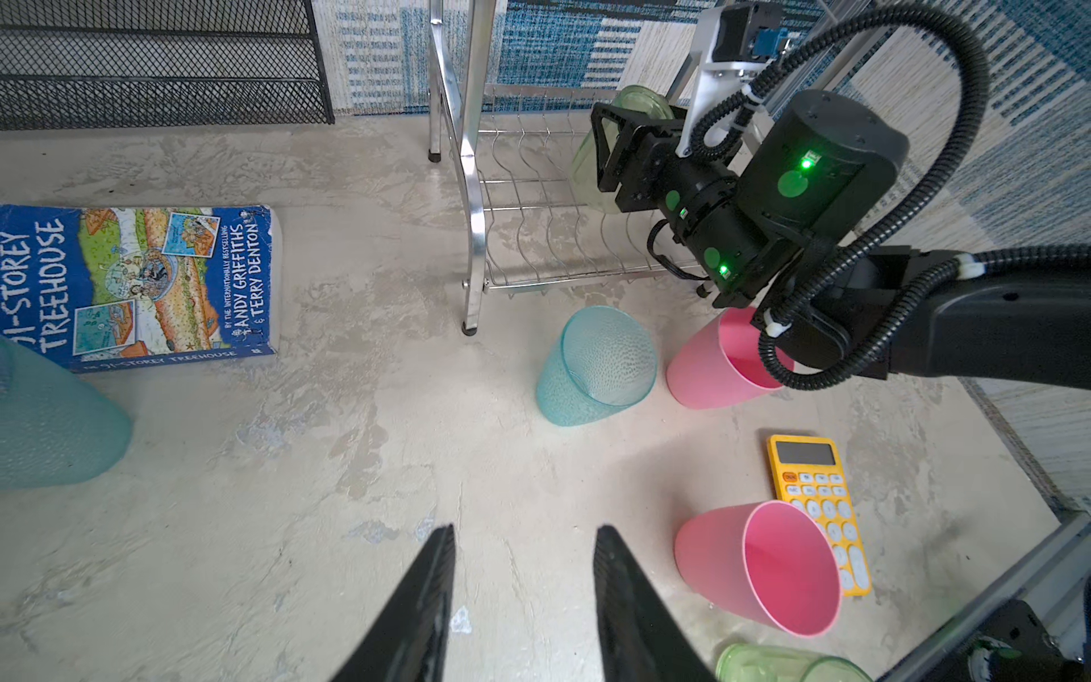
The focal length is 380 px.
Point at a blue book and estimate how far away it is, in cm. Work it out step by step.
Position in the image: (126, 287)
Endpoints: (139, 366), (140, 208)
Span in the image = sqrt((140 - 139)^2 + (366 - 208)^2) = 158 px
Real span ≈ 13.4 cm
Depth = focal length * real span / span in the image = 380 * 13.4 / 158 = 32.2 cm
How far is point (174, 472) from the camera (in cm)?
29.4
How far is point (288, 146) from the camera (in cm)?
44.2
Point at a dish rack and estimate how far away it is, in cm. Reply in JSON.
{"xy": [543, 242], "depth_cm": 46.9}
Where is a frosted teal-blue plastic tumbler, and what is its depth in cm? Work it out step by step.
Position in the image: (615, 344)
Endpoints: (553, 347), (643, 398)
Span in the image = sqrt((643 - 553)^2 + (398 - 347)^2) = 103 px
Real span ≈ 7.6 cm
Depth = focal length * real span / span in the image = 380 * 7.6 / 103 = 28.0 cm
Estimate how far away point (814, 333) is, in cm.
25.0
